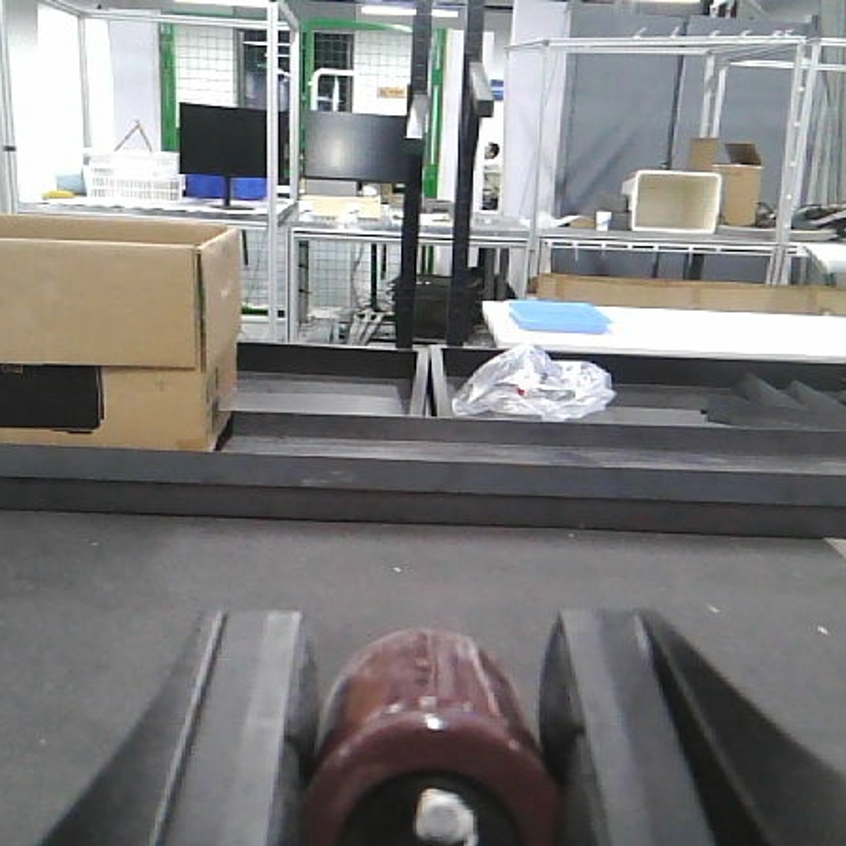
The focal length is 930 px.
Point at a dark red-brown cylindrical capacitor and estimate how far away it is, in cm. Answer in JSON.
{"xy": [428, 759], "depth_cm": 9.1}
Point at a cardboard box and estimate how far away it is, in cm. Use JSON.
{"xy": [33, 315], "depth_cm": 95.6}
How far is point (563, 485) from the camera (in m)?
1.01
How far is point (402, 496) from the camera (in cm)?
100.8
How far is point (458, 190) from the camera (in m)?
1.89
